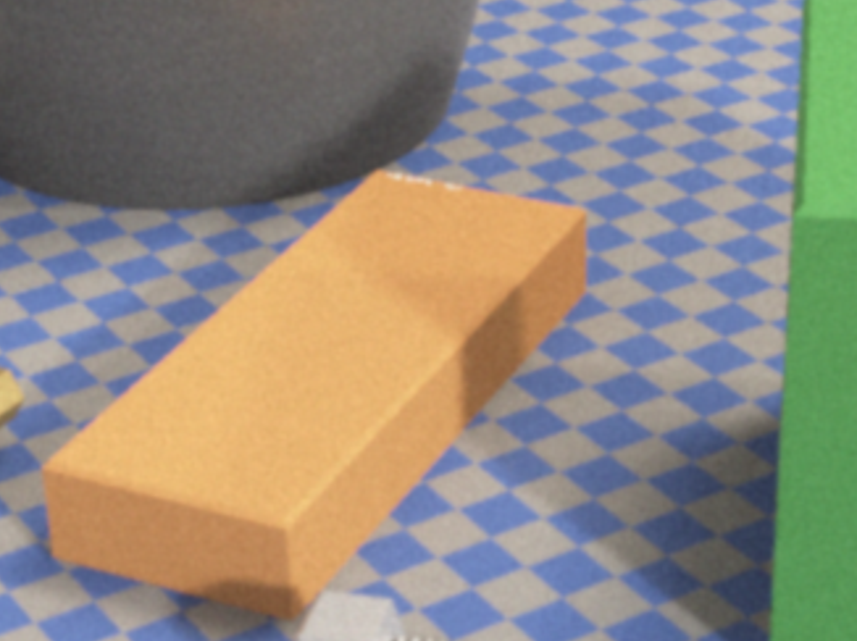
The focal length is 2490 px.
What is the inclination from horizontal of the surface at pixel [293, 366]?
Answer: About 0 deg.
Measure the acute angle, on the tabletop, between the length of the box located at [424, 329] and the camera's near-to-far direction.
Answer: About 27 deg.
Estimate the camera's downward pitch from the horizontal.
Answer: About 29 deg.
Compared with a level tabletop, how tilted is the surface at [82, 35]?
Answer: About 81 deg.
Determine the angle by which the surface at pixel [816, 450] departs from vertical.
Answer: About 0 deg.
